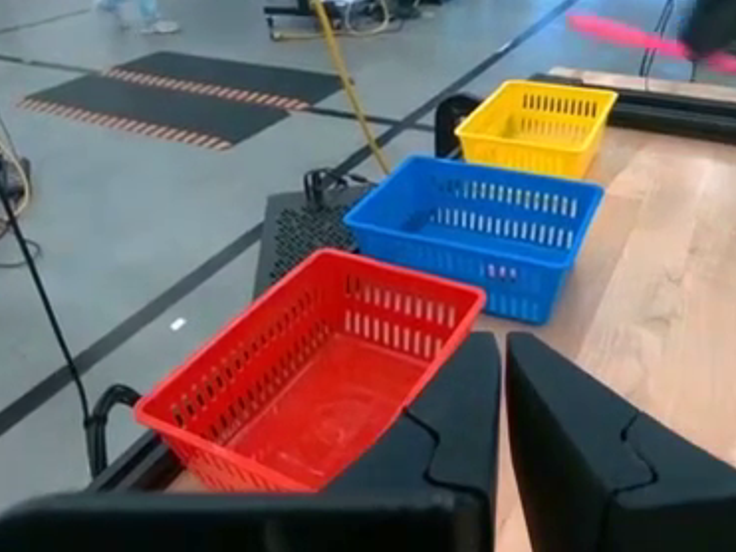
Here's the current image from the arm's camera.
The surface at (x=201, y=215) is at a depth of 236.2 centimetres.
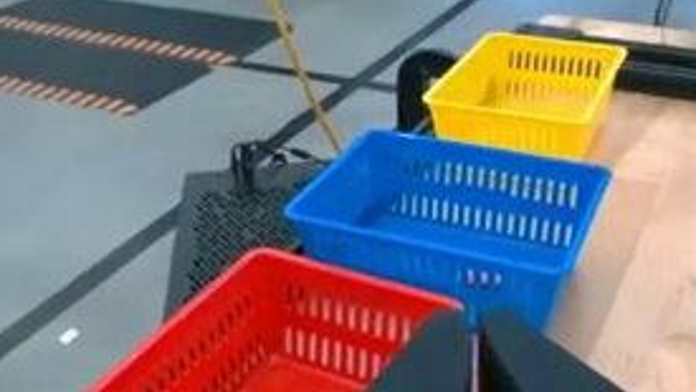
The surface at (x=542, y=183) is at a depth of 47.0 centimetres.
